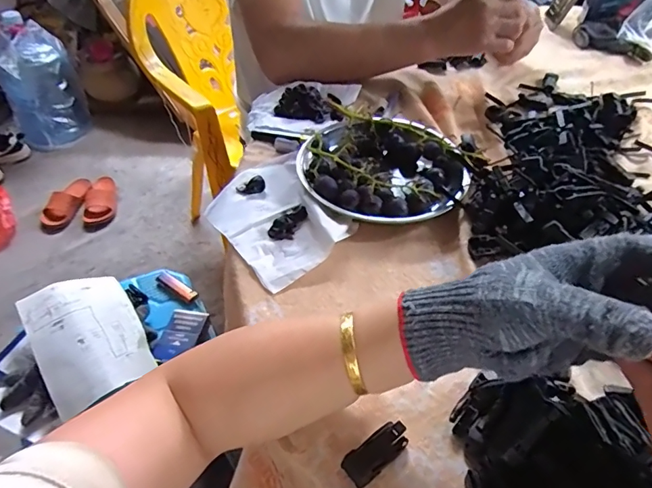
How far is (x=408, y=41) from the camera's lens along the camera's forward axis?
67.8 centimetres

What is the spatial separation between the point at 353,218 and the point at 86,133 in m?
2.070

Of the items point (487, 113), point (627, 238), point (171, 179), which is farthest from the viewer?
point (171, 179)

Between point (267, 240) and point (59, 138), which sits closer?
point (267, 240)

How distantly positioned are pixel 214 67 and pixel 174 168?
0.578 meters

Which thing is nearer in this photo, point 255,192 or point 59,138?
point 255,192

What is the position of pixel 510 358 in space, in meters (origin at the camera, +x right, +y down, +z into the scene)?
(0.106, 0.066, 0.261)

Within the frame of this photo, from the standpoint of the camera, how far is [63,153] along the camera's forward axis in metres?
2.102

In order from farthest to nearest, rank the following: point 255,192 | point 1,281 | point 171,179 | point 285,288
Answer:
point 171,179, point 1,281, point 255,192, point 285,288

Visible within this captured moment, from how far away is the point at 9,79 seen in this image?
6.286 ft

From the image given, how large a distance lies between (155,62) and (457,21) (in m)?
0.912

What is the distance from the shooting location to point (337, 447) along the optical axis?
322 millimetres

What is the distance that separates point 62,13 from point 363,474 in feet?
9.203

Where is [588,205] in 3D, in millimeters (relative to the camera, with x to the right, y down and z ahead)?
(239, -35, 408)

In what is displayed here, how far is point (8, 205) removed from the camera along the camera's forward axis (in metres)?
1.749

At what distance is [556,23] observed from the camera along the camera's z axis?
2.811 feet

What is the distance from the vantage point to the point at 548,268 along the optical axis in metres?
0.263

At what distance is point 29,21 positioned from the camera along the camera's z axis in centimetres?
190.0

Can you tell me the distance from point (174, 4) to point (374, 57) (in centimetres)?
96.8

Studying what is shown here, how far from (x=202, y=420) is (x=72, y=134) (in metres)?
2.190

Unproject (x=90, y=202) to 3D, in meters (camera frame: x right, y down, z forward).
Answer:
(-0.881, -0.156, 1.737)

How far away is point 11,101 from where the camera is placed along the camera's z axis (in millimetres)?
2040

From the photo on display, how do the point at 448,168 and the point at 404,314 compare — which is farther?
the point at 448,168
